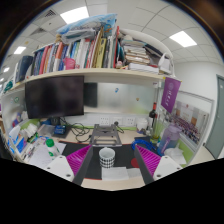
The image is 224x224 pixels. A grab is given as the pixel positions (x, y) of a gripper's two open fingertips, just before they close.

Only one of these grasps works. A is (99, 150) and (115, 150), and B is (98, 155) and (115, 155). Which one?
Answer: B

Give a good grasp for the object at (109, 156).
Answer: [[98, 156], [115, 156]]

